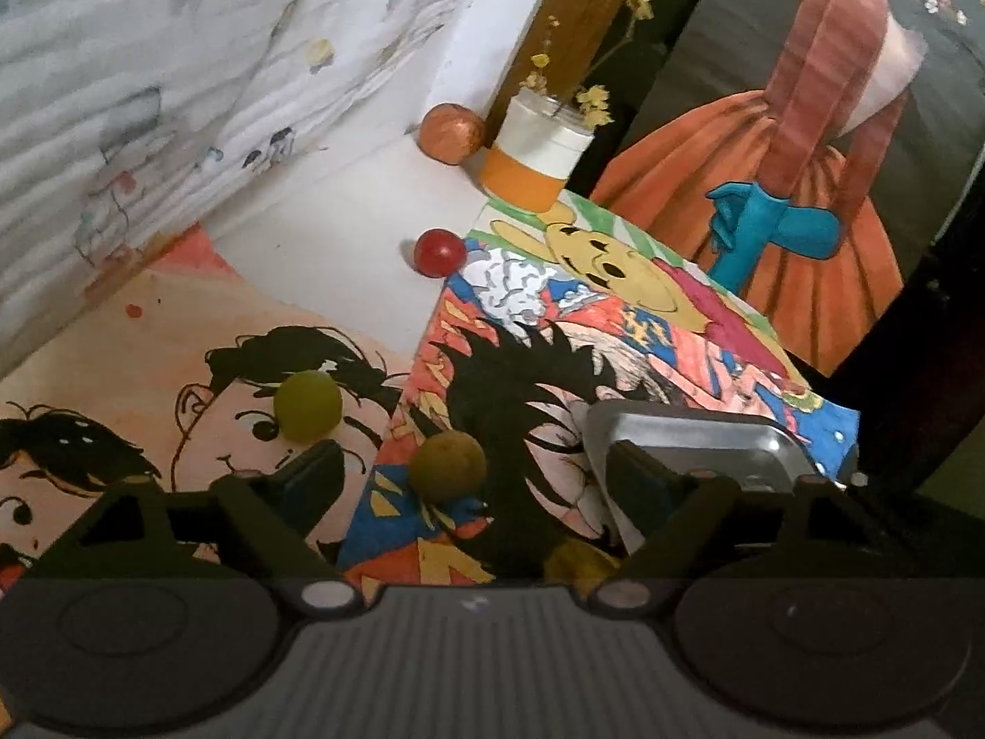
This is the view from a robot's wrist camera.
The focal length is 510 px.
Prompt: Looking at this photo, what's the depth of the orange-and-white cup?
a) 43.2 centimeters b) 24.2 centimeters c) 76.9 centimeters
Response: a

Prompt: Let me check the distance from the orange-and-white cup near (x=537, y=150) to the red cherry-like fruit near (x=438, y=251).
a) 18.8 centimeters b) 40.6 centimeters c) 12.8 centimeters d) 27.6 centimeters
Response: a

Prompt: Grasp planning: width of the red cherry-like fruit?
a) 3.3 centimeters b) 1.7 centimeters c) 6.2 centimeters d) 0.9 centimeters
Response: a

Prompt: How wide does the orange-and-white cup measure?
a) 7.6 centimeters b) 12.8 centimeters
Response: a

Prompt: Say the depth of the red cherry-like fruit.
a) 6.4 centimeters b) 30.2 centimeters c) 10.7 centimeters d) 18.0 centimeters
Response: b

